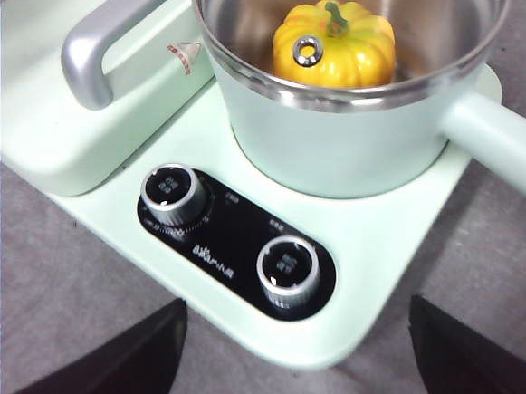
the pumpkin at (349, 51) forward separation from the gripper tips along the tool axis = 157 millimetres
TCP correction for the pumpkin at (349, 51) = 30 millimetres to the right, then 73 millimetres up
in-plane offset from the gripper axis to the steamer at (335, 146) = 19 millimetres to the right, then 29 millimetres up
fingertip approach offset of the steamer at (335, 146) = 100 millimetres
